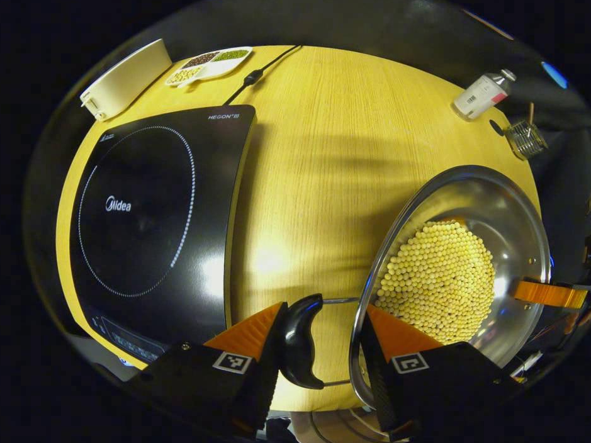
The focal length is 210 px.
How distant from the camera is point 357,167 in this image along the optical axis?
0.221 meters

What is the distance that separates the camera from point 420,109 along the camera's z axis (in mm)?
240

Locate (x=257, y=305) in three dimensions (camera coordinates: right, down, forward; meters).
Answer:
(-0.043, 0.099, 0.193)

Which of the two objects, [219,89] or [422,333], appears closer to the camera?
[422,333]

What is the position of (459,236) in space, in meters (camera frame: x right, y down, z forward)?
(0.177, 0.019, 0.164)

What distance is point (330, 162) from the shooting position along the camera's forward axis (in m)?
0.222

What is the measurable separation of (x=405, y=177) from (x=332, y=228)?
120mm

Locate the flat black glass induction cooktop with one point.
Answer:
(146,213)

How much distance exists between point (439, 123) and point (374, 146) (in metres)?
0.160

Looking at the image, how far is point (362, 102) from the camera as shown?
0.240 m

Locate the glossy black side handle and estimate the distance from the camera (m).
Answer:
(301, 339), 0.106 m

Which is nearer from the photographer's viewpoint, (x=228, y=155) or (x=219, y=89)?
(x=228, y=155)

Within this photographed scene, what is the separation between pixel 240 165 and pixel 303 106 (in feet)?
0.498

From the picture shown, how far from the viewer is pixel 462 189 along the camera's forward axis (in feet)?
0.431

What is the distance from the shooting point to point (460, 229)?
0.542 ft

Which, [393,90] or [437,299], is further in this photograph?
[393,90]

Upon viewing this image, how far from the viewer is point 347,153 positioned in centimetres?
22.4

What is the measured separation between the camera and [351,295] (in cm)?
19.6

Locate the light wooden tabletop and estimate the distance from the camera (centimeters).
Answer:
[329,157], 22.3 centimeters

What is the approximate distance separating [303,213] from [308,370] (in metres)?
0.166
